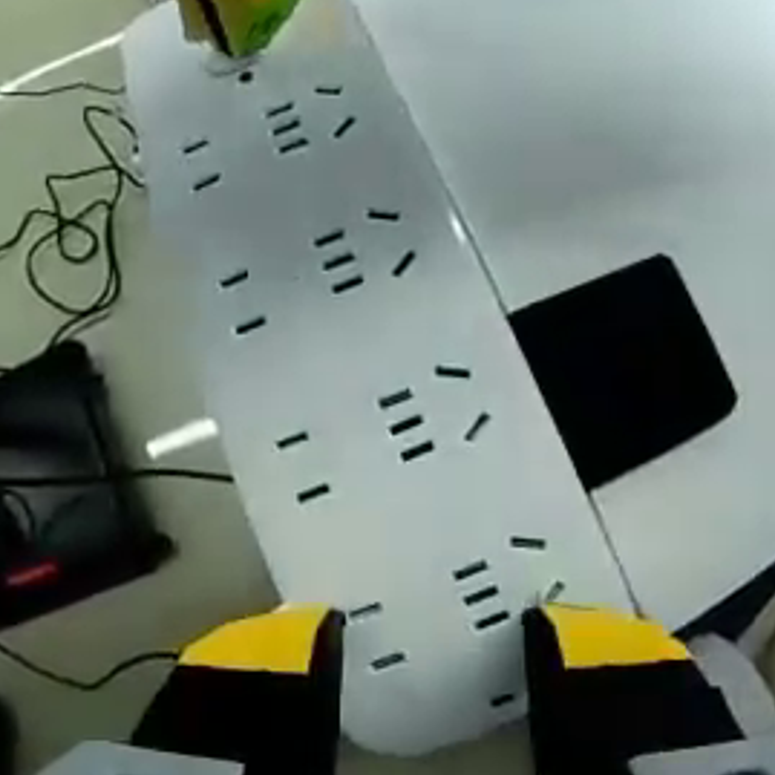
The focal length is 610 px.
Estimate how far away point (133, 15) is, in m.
1.06
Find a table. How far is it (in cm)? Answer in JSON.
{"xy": [733, 10], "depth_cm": 20.6}
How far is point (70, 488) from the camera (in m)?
0.75
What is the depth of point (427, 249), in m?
0.14
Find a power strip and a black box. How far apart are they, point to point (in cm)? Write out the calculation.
Power strip: pixel (344, 358), depth ≈ 13.7 cm
Black box: pixel (24, 485), depth ≈ 73.4 cm
Gap in the image plane ≈ 61.8 cm
Depth gap = 73.4 − 13.7 = 59.7 cm
Straight-line distance = √(gap in the image plane² + depth gap²) = √(61.8² + 59.7²) = 85.9 cm
